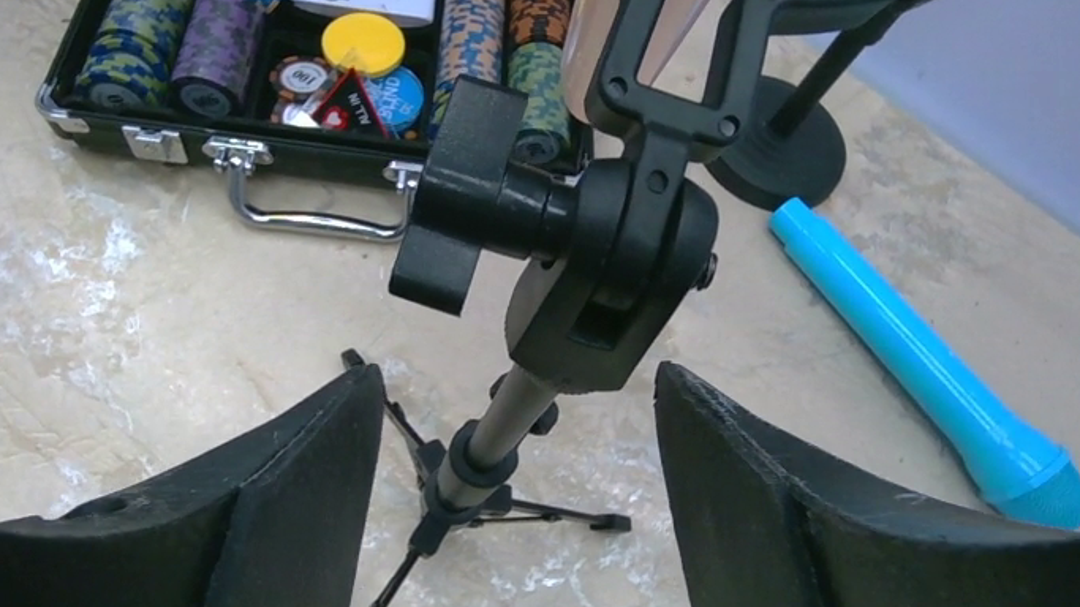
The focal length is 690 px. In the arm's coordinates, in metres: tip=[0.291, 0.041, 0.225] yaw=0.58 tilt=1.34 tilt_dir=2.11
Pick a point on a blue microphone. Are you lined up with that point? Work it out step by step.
Blue microphone: at (1028, 479)
Spot straight below the gripper: (436, 568)
Error right in the image ≈ 0.309 m
Error up in the image ≈ 0.046 m
Image right, in the arm's axes = (cos(yaw), sin(yaw)) = (cos(0.58), sin(0.58)) = (0.836, 0.548)
Image up, in the arm's axes = (-sin(yaw), cos(yaw)) = (-0.548, 0.836)
Move = error right × image right + error up × image up = 0.309 × (0.836, 0.548) + 0.046 × (-0.548, 0.836) = (0.233, 0.208) m
Goal = tip + move = (0.291, 0.041) + (0.233, 0.208) = (0.524, 0.249) m
Distance to move = √(0.233² + 0.208²) = 0.312 m
Lined up (within 0.02 m)? 0.312 ≥ 0.02, so no
